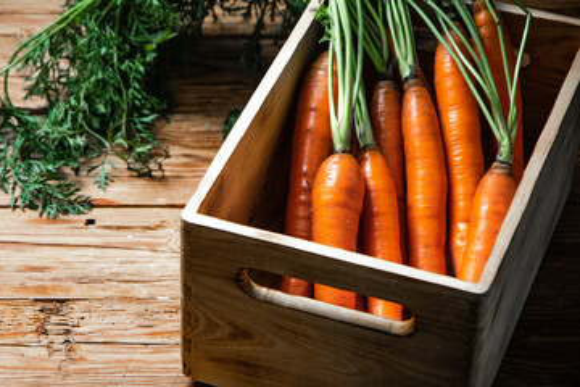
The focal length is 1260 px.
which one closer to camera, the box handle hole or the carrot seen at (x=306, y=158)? That would be the box handle hole.
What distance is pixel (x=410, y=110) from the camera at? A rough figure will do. Approximately 74 cm.
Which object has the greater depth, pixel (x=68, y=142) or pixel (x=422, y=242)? Pixel (x=68, y=142), I'd say.
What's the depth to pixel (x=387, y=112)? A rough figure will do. Maybe 76 cm.
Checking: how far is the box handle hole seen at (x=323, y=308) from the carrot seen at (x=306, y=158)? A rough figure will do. About 14 cm, straight-line.
